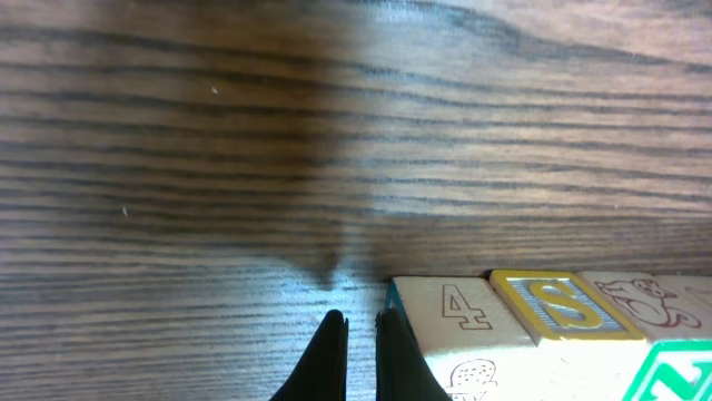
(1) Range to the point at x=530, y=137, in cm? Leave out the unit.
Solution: 9.5
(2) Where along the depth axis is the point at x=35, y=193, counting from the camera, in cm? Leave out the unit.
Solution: 8.4
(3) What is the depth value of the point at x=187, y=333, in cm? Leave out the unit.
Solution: 10.7
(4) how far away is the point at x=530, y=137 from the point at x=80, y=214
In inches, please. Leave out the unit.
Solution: 4.5
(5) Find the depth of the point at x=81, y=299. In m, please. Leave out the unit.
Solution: 0.097
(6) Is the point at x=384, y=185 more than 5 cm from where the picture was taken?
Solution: Yep
